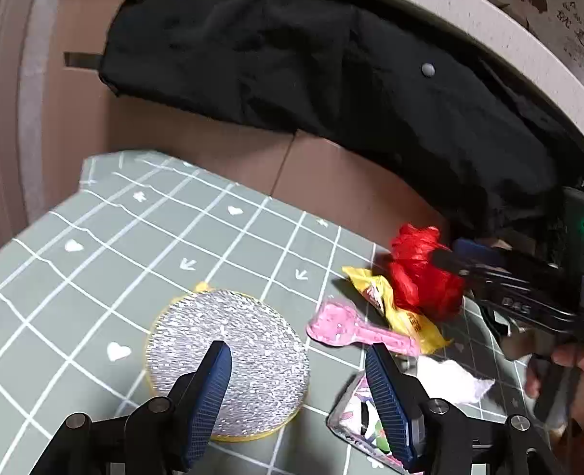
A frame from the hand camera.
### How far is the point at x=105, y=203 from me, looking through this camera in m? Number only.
0.257

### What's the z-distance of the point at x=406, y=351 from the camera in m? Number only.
0.213

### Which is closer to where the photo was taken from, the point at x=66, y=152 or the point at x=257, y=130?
point at x=257, y=130

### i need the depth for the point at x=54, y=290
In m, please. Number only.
0.165

